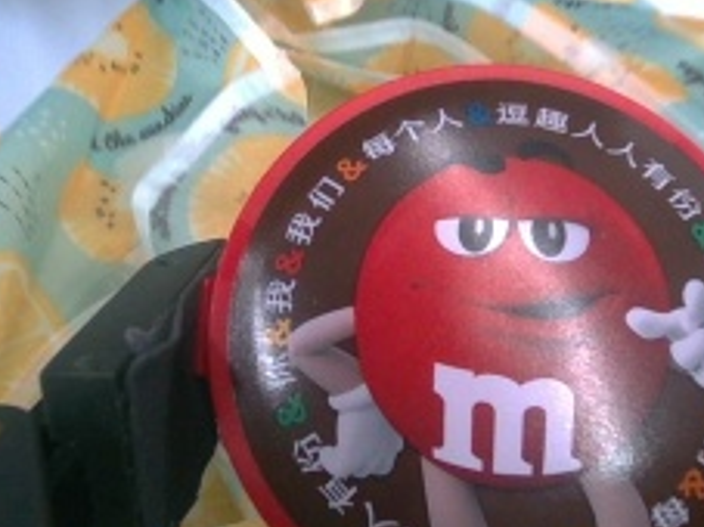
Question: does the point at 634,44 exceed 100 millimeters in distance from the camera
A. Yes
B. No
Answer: A

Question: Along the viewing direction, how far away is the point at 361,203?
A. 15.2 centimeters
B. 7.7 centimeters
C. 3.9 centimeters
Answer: B

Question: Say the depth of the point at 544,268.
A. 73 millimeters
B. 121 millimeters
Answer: A

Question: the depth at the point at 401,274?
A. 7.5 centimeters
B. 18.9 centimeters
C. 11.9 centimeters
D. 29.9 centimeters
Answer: A

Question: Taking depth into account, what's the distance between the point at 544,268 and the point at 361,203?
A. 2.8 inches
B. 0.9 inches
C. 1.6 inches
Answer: B

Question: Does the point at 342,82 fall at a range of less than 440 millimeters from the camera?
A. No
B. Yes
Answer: B

